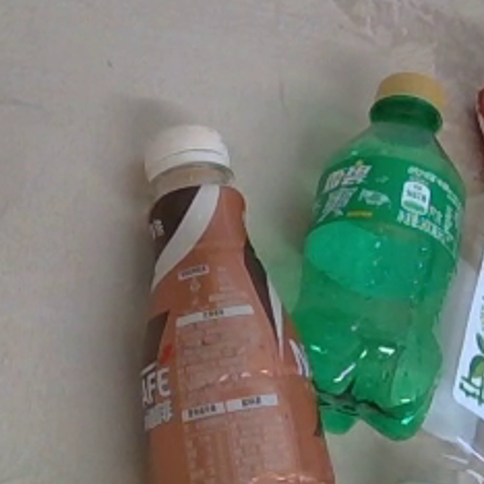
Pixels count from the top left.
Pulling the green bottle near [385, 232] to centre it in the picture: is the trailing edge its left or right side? right
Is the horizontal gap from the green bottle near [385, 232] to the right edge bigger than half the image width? no
